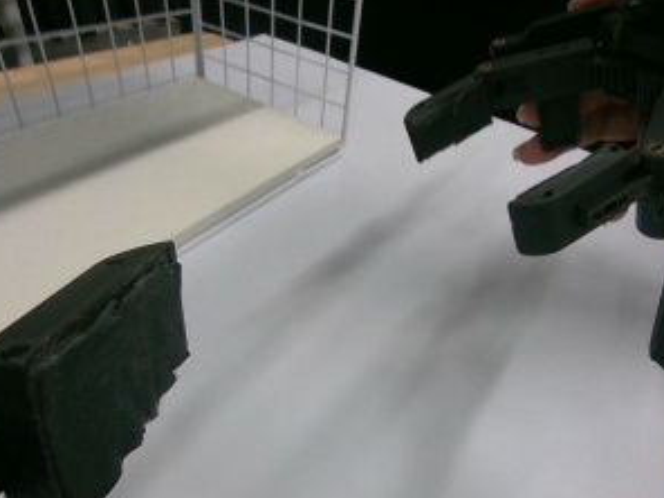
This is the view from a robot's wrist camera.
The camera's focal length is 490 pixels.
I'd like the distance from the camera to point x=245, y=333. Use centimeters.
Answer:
24.2 centimeters
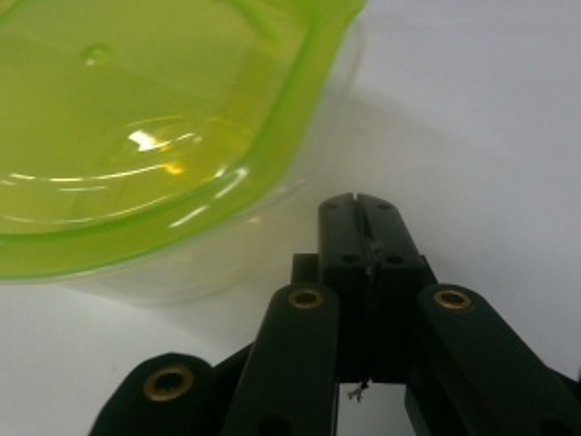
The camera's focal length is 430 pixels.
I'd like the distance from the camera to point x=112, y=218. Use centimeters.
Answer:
12.6 centimeters
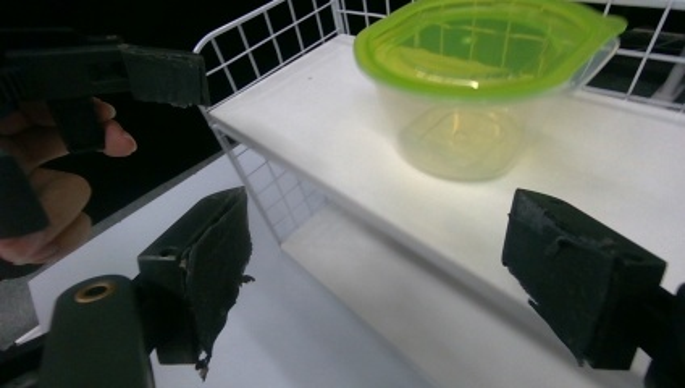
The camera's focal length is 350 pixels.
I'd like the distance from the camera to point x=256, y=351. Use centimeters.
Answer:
34.5 centimeters
